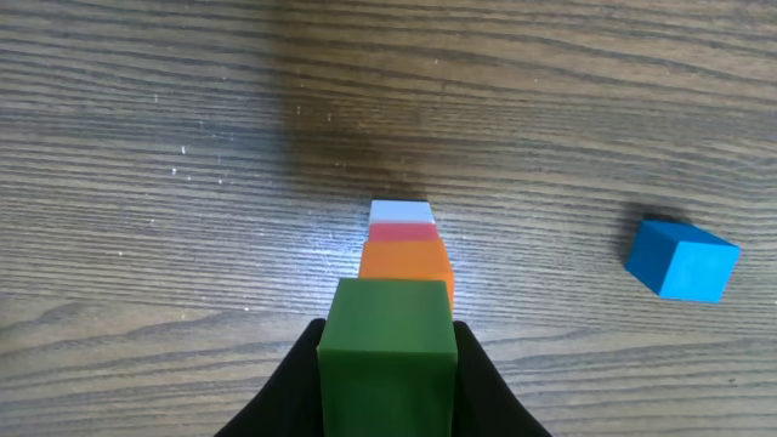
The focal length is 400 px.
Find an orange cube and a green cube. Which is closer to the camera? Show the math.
Orange cube: at (395, 260), depth ≈ 11.8 cm
Green cube: at (386, 347), depth ≈ 7.9 cm
Compare the depths: 7.9 < 11.8
Answer: green cube
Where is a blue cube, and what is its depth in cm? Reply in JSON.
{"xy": [681, 262], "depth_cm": 16.0}
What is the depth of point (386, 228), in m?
0.14
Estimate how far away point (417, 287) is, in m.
0.10
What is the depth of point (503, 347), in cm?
20.4
